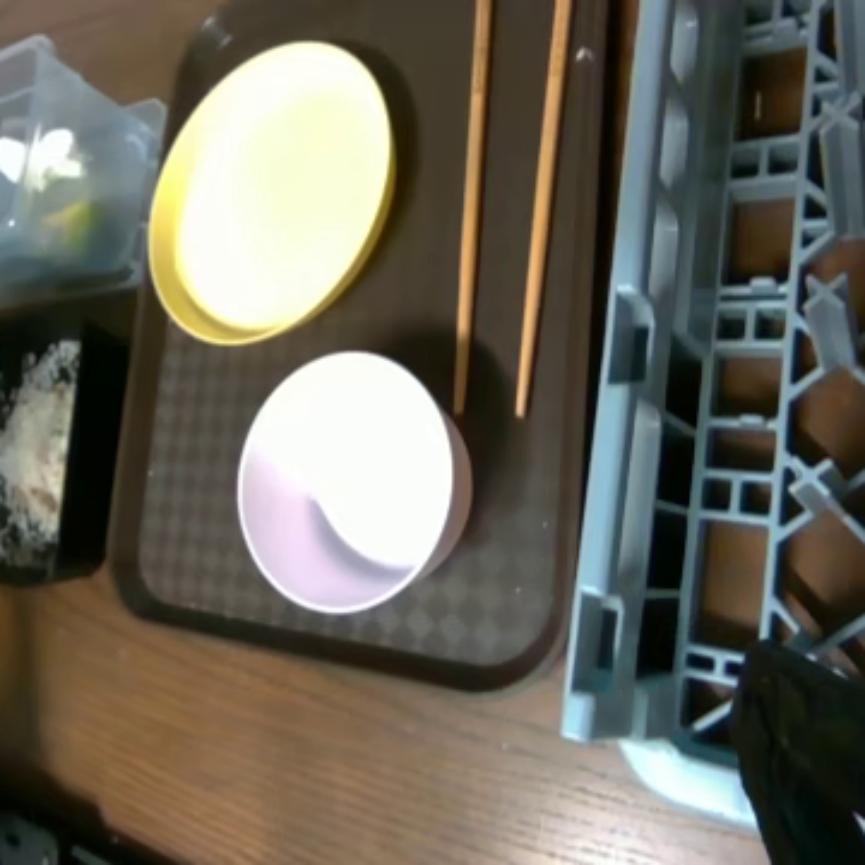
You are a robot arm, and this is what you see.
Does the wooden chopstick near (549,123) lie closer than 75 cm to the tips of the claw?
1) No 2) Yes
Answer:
2)
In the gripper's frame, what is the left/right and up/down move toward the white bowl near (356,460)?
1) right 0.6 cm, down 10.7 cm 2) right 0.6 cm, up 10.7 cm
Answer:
1)
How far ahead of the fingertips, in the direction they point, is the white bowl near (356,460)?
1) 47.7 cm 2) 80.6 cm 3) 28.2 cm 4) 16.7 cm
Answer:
3)
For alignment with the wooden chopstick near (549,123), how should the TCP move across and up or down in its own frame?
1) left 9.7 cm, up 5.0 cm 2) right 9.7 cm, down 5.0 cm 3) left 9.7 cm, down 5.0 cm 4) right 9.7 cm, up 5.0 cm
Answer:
4)
